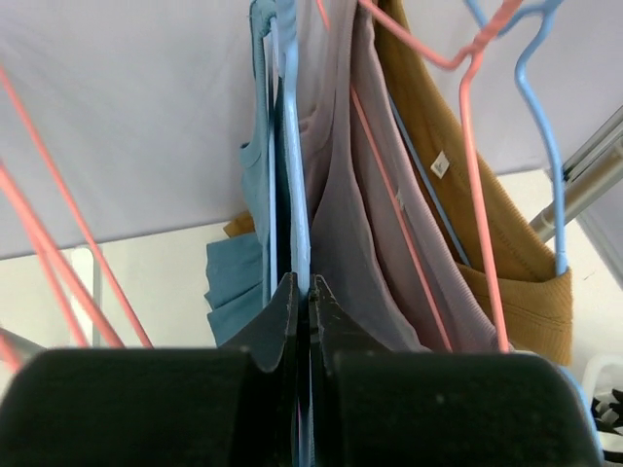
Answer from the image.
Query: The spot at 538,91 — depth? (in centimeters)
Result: That's 52.1 centimeters.
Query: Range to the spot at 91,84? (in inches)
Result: Maybe 13.9 inches.
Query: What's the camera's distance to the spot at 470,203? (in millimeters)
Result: Its depth is about 234 millimeters.
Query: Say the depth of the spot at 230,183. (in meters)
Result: 0.536 meters from the camera.
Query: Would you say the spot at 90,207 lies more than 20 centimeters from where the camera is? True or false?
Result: true
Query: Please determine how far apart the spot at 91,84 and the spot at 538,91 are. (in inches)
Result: About 21.7 inches apart.
